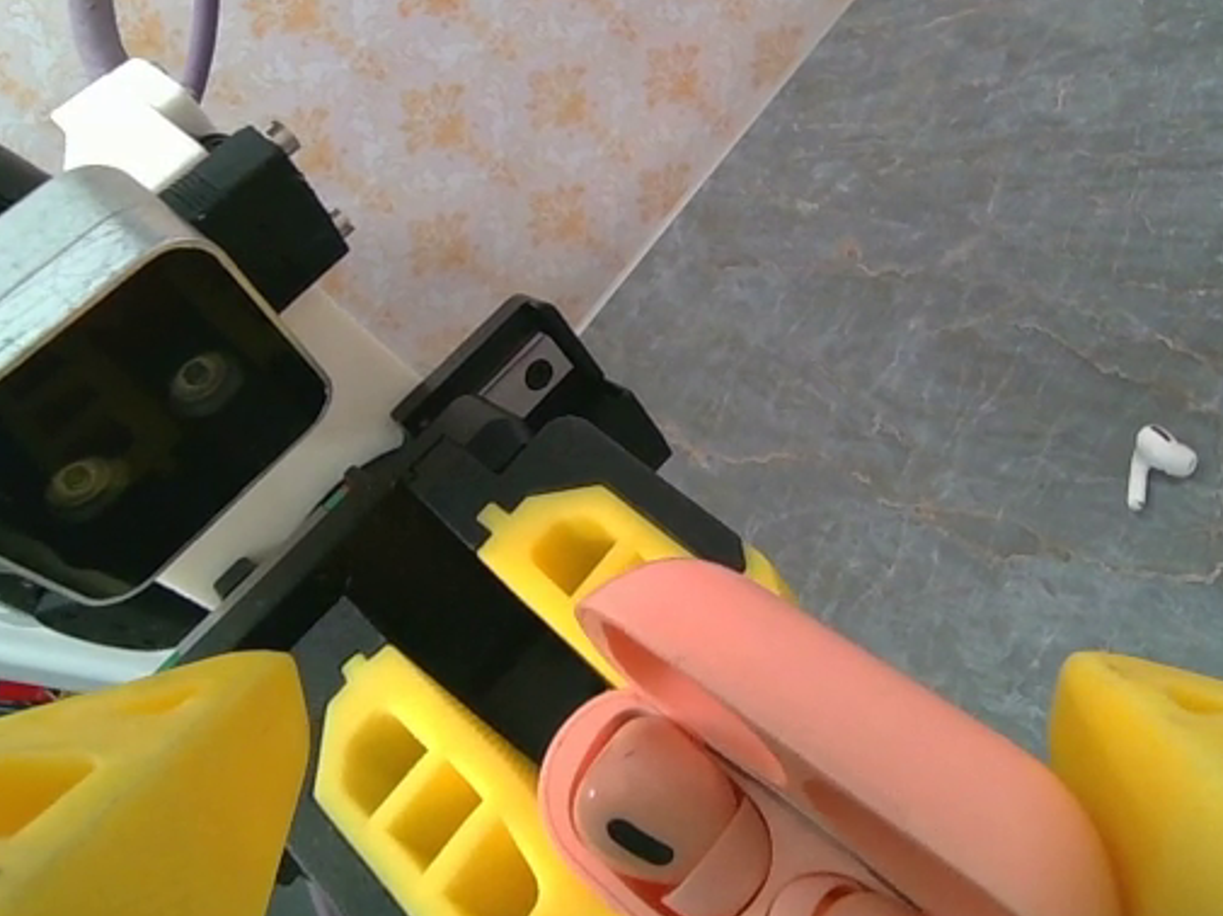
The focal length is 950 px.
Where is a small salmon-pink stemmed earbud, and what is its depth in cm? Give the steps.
Location: (659, 813)
Endpoints: (593, 757), (758, 889)
Span in pixels = √((758 − 593)² + (889 − 757)²) = 211 px
True span ≈ 2.1 cm
Distance = focal length × true span / span in pixels = 950 × 2.1 / 211 = 9.5 cm
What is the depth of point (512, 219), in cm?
73.7
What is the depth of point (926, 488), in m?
0.437
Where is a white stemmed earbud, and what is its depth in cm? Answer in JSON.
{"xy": [1156, 449], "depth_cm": 36.1}
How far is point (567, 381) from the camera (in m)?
0.177
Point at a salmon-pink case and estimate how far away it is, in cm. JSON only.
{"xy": [882, 788], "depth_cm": 7.8}
